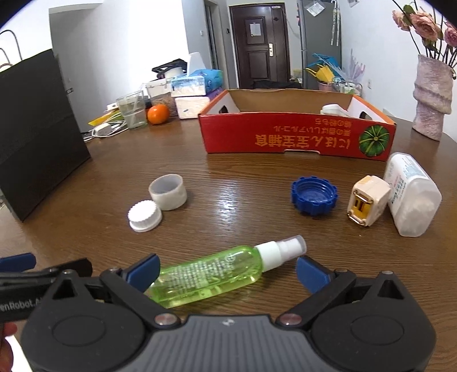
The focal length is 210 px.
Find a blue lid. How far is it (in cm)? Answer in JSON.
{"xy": [313, 195], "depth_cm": 22.6}
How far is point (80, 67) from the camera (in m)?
2.48
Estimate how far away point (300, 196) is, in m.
0.23
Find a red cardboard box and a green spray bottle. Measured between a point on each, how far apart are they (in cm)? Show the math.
Red cardboard box: at (242, 120), depth ≈ 30.5 cm
Green spray bottle: at (219, 273), depth ≈ 14.7 cm
Offset in the image plane ≈ 17.9 cm
Depth offset = 30.5 - 14.7 = 15.8 cm
Straight-line distance = √(offset in the image plane² + depth offset²) = √(17.9² + 15.8²) = 23.9 cm
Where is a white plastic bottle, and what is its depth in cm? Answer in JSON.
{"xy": [411, 216], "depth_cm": 16.1}
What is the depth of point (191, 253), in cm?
20.2
